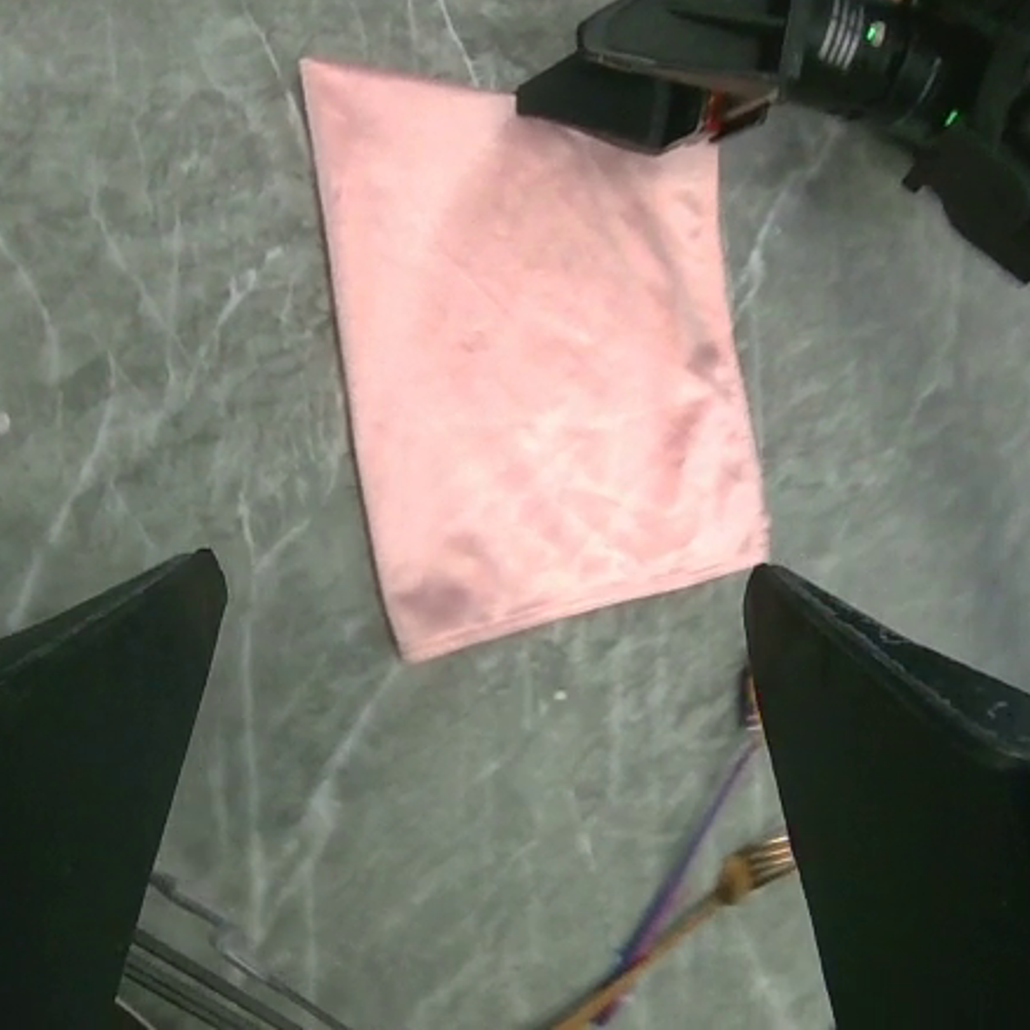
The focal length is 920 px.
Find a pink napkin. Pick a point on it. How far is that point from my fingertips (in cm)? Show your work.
Where the fingertips would meet: at (478, 582), depth ≈ 14.9 cm
Pink napkin: at (557, 461), depth ≈ 43.4 cm
Ahead = object depth − fingertip depth = 43.4 − 14.9 = 28.5 cm
Right of the fingertips ≈ 2.6 cm
Down from the fingertips ≈ -2.3 cm
Distance = √(ahead² + right² + down²) = √(28.5² + 2.6² + (-2.3)²) = 28.7 cm
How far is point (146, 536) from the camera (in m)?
0.323
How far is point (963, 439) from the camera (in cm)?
66.8
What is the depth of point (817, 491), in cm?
55.6
